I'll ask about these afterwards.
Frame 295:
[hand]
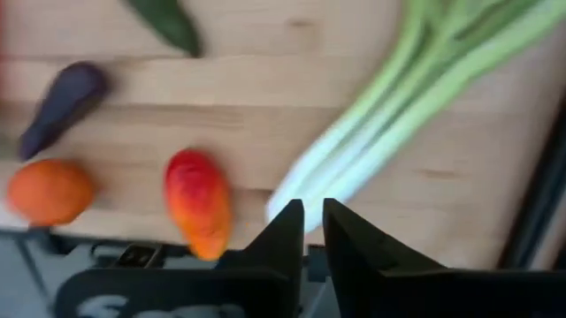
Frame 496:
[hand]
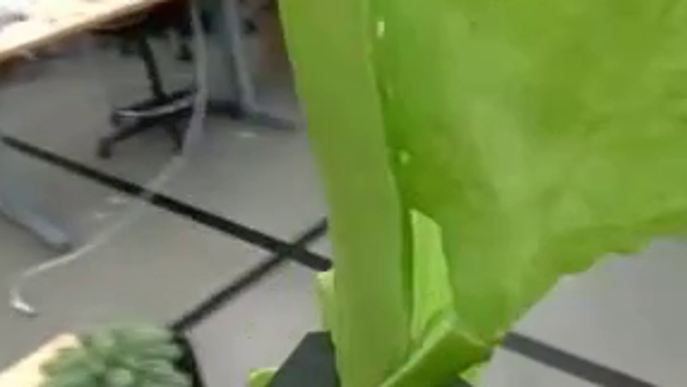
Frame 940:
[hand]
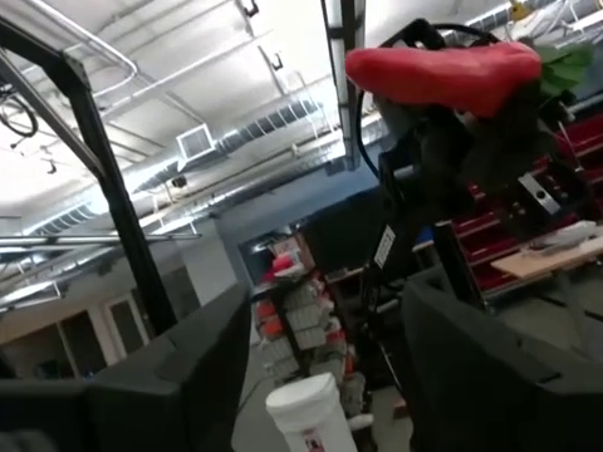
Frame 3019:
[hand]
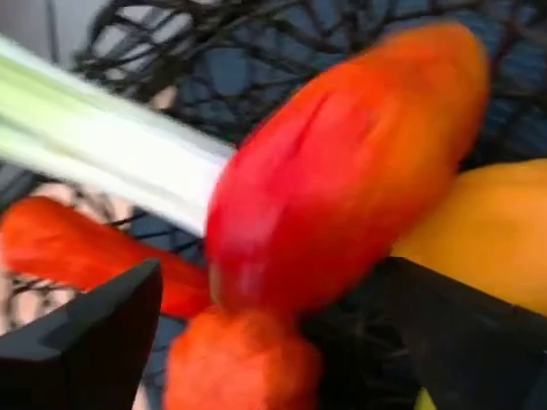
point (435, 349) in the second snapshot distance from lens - 0.079 m
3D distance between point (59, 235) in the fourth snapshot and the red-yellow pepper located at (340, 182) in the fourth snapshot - 0.131 m
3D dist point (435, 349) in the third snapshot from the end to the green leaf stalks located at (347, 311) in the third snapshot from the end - 0.010 m
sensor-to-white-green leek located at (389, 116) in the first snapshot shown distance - 0.248 m
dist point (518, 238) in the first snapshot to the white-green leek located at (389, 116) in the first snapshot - 0.197 m
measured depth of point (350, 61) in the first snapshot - 0.252 m
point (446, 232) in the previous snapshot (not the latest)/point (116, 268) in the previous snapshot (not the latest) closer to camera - point (446, 232) in the previous snapshot (not the latest)
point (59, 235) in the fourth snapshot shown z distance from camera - 0.165 m
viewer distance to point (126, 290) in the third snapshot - 5.123 m
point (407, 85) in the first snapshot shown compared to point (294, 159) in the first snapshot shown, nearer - point (407, 85) in the first snapshot shown
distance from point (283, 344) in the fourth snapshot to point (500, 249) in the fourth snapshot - 0.087 m
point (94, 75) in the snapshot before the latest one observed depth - 2.921 m
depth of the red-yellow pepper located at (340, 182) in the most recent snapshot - 0.116 m
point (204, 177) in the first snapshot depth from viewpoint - 0.283 m
